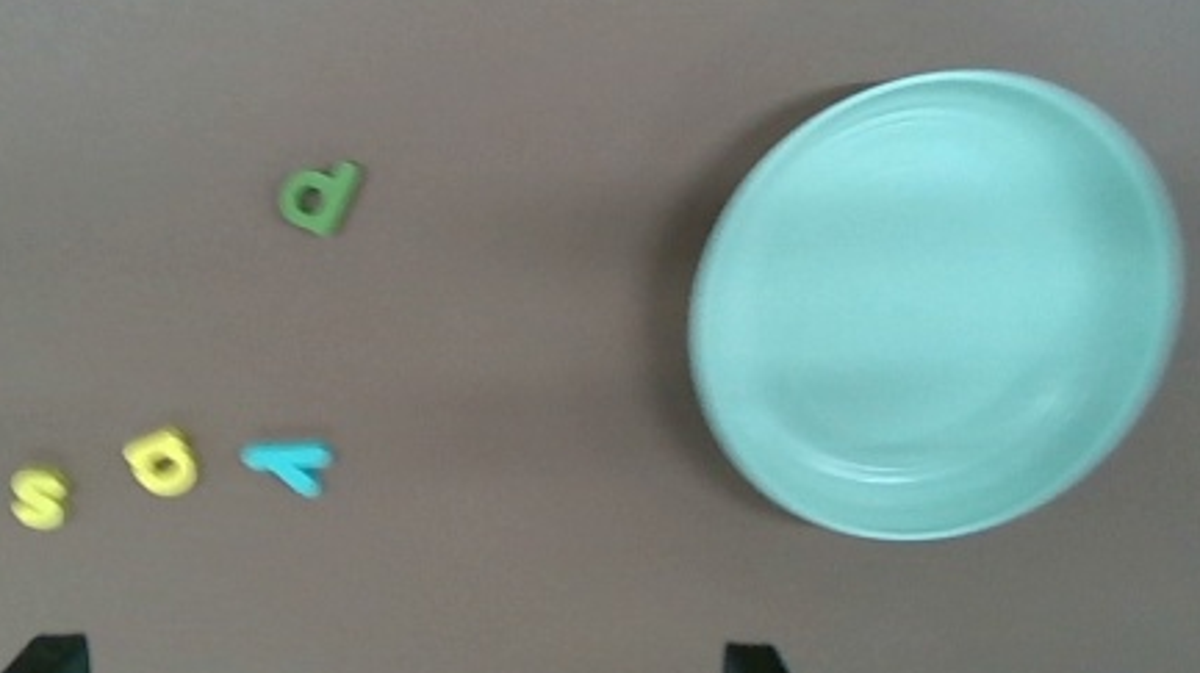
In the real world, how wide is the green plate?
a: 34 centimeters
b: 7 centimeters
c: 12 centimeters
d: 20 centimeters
d: 20 centimeters
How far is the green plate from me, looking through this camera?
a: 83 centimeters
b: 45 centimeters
b: 45 centimeters
